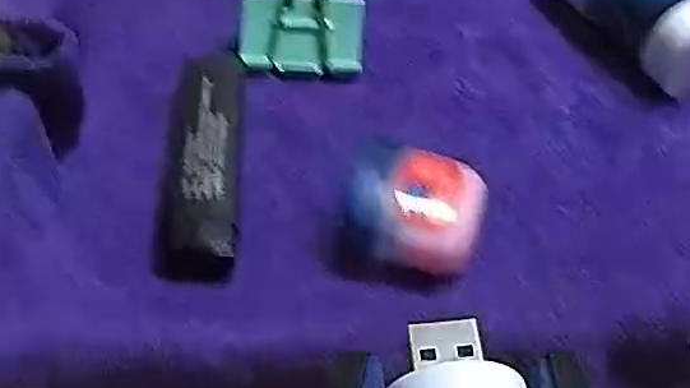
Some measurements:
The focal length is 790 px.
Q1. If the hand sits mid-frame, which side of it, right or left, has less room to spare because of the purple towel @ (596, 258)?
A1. right

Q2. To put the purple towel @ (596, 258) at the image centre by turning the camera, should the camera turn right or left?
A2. right

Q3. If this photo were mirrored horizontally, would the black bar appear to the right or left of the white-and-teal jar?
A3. right

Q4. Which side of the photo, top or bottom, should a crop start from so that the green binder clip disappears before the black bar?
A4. top

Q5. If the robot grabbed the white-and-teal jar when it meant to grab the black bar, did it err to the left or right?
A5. right

